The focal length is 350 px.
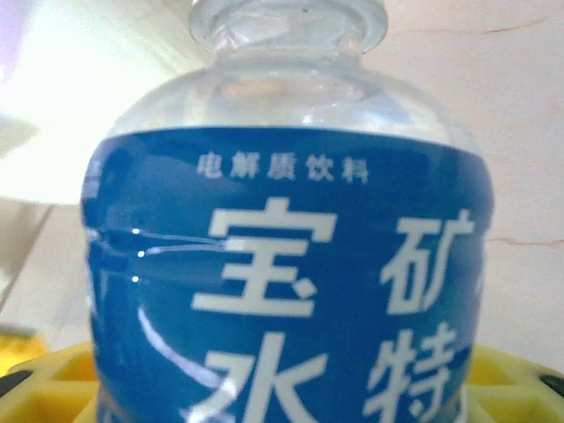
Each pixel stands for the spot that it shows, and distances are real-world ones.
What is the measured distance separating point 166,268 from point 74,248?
1.826ft

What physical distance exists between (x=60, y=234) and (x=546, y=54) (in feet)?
2.136

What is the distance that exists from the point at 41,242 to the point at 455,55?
2.160ft

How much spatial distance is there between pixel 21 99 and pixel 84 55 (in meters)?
0.039

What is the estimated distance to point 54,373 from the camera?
63 mm

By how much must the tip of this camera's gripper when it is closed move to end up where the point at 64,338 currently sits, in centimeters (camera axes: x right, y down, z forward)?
(-28.8, 13.6, 36.2)

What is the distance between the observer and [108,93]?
0.208 metres

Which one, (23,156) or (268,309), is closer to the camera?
(268,309)

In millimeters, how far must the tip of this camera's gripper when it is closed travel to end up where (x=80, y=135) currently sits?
188

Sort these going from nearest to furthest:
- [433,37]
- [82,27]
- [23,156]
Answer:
[82,27] → [23,156] → [433,37]

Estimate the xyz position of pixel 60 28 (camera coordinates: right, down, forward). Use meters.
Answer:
(-0.112, -0.093, 0.175)

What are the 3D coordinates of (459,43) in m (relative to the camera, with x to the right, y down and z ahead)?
(0.149, -0.140, 0.285)

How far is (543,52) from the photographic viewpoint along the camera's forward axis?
0.247 meters

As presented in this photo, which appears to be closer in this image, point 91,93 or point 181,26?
point 91,93

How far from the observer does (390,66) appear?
1.033 ft

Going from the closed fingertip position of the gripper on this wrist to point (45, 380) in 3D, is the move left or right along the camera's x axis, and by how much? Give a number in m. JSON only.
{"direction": "left", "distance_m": 0.043}

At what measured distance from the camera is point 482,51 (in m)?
0.272

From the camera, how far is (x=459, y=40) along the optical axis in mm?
286

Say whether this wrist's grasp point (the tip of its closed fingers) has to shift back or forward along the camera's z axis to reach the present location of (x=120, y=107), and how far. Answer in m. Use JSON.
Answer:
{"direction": "forward", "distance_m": 0.122}

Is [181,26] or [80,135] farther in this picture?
[181,26]

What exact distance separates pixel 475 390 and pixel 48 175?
25.5 centimetres

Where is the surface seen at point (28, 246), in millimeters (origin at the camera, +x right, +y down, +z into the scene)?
(-449, 62, 612)

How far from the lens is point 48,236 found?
58.4 cm

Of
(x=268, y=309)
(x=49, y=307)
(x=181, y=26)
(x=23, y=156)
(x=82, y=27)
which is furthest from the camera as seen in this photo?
(x=49, y=307)

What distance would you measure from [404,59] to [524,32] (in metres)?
0.089

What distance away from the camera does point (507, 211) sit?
22.7 cm

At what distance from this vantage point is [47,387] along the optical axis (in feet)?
0.193
